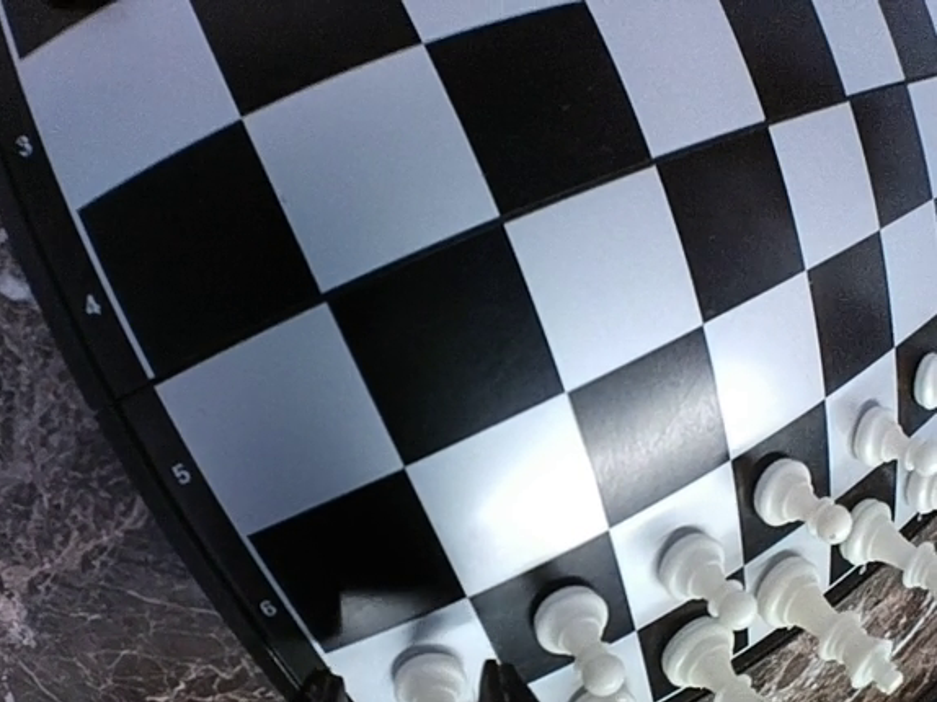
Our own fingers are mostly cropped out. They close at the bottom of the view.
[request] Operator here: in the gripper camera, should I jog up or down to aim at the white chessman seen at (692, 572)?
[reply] Up.
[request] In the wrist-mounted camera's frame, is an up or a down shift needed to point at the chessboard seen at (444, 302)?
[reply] Up.
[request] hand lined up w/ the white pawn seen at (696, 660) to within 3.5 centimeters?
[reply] No.
